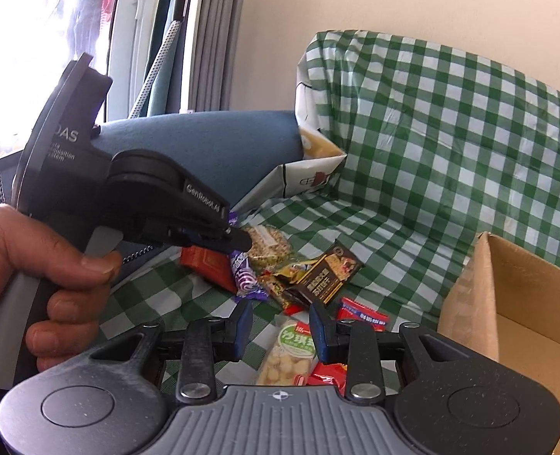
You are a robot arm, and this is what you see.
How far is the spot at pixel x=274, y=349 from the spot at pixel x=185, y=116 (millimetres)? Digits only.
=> 359
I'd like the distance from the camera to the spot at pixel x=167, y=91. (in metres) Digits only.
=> 0.767
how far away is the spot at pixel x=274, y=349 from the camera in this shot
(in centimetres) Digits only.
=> 24.3
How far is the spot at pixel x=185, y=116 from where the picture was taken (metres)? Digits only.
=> 0.412
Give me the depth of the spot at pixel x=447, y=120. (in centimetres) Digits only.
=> 50.0
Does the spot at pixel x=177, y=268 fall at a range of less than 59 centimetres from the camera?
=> yep
